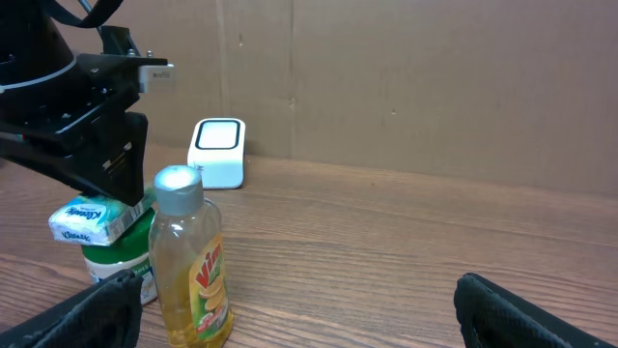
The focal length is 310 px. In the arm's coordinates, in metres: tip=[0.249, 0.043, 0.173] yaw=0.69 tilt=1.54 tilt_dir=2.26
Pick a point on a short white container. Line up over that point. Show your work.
Short white container: at (117, 256)
Spot straight below the gripper: below the image
Offset right in the image ≈ -0.160 m
Offset up in the image ≈ 0.139 m
Image right, in the arm's axes = (cos(yaw), sin(yaw)) = (cos(0.69), sin(0.69)) = (0.771, 0.637)
Image up, in the arm's axes = (-sin(yaw), cos(yaw)) = (-0.637, 0.771)
Move = offset right × image right + offset up × image up = -0.160 × (0.771, 0.637) + 0.139 × (-0.637, 0.771) = (-0.212, 0.005) m
New position = tip + move = (0.249, 0.043) + (-0.212, 0.005) = (0.037, 0.048) m
Length of the move = √((-0.212)² + 0.005²) = 0.212 m
Lined up before the move (within 0.02 m)? 0.212 ≥ 0.02, so no
